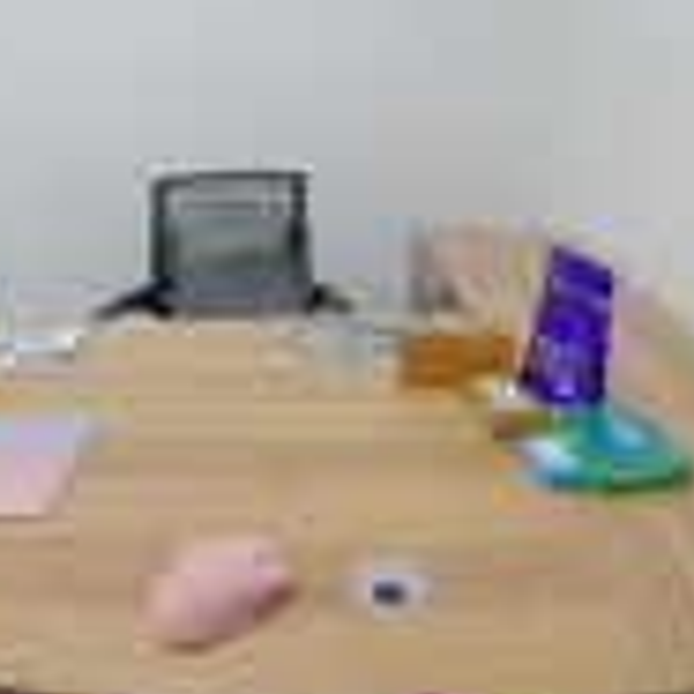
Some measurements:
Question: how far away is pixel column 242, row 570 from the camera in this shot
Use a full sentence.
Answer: The estimated depth of pixel column 242, row 570 from the camera is 47.4 centimeters.

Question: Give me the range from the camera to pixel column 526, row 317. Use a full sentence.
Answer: Seen from the camera, pixel column 526, row 317 lies at a depth of 114.0 centimeters.

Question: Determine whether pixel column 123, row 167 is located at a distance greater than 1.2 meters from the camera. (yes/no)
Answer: Yes.

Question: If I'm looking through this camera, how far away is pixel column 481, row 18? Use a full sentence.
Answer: From the viewpoint of this photo, pixel column 481, row 18 is 193.1 centimeters away.

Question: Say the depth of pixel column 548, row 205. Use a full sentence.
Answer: Pixel column 548, row 205 has a depth from the camera of 215.5 centimeters.

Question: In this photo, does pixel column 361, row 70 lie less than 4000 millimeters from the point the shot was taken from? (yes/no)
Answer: Yes.

